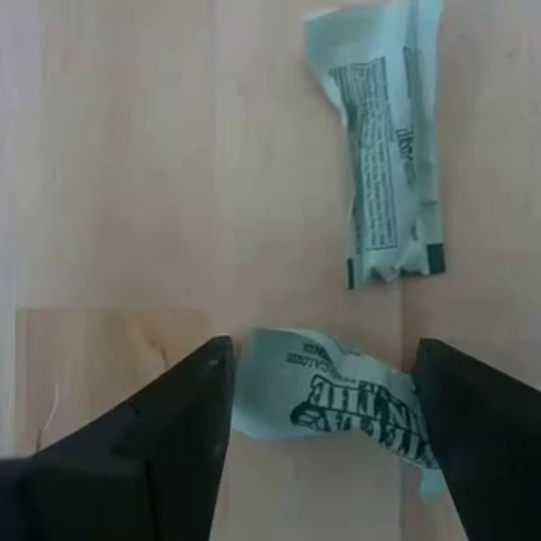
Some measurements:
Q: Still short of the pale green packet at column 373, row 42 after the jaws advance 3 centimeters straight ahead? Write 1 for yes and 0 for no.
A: 0
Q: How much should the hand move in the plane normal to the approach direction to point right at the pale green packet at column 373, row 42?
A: right by 0.9 centimeters, up by 6.7 centimeters
